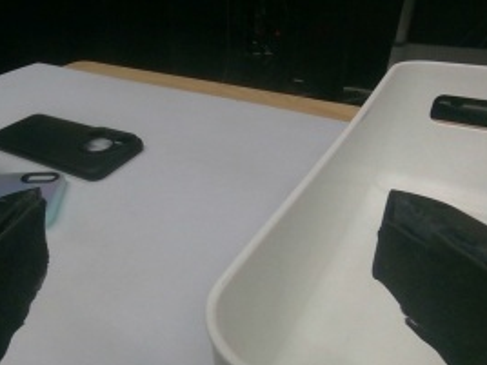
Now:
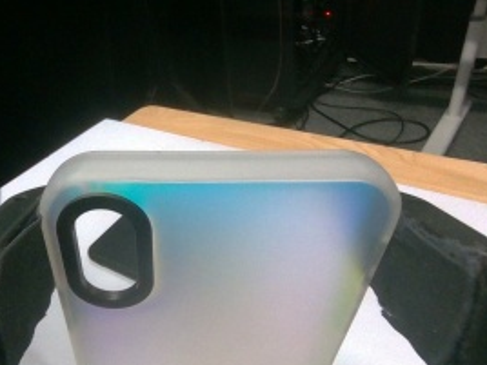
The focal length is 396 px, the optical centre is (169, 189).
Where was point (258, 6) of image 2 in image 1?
[210, 11]
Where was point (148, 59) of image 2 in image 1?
[104, 50]
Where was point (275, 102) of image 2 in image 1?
hidden
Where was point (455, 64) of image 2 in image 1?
hidden
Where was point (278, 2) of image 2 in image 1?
[228, 9]
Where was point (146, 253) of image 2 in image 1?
moved
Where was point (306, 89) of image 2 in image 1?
hidden
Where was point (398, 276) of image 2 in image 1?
on the gripper
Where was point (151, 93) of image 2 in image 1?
hidden
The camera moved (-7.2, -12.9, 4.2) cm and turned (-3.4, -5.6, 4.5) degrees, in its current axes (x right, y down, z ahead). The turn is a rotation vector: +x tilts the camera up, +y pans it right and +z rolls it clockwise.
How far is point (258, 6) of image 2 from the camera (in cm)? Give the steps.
Same point in image 1: (210, 11)
Lens distortion: small
With the camera's turn undone = (210, 11) rotated by (3.4, 5.6, -4.5) degrees = (236, -25)
Disparity in y = -25 - 6 = -31 px
Pixels from centre = -25 - 189 = -214 px
Depth = (focal length × move down - pixels from centre × move ahead) / disparity = (396 × (-12.9) - (-214) × 4.2) / (-31) = (-5108.4 - (-898.8)) / (-31) = -4209.6 / (-31) = 135.8 cm
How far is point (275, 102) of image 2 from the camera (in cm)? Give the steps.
Same point in image 1: hidden, so can't triangulate
Depth ≈ 161.4 cm
